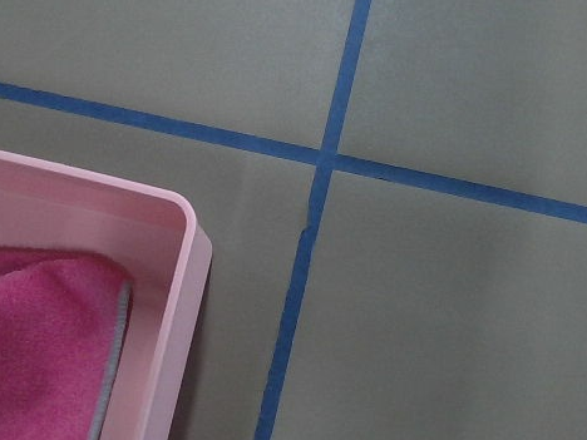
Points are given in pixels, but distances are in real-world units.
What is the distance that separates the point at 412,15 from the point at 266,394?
0.254m

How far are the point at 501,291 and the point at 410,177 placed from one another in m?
0.088

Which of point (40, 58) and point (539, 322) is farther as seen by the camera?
point (40, 58)

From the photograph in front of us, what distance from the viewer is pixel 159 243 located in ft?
1.174

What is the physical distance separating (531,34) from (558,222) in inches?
4.73

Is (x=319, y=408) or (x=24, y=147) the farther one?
(x=24, y=147)

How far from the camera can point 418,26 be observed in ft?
1.213

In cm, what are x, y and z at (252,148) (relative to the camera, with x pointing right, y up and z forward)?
(-2.6, 4.5, 36.5)

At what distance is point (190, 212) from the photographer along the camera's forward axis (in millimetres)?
260

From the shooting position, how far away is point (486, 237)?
13.94 inches

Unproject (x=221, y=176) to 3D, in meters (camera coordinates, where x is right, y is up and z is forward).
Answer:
(-0.045, 0.028, 0.364)

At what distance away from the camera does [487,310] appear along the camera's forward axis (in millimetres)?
349

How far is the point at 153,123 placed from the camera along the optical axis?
36.9 cm

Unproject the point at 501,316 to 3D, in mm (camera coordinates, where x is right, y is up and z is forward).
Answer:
(125, -58, 349)

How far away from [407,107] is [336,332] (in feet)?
0.482

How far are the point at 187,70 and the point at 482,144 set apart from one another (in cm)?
19.1

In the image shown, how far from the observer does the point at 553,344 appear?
346 mm

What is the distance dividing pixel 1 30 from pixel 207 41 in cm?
13.5

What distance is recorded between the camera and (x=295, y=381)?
1.144 ft

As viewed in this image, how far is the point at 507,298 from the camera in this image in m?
0.350

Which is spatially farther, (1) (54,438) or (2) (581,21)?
(2) (581,21)
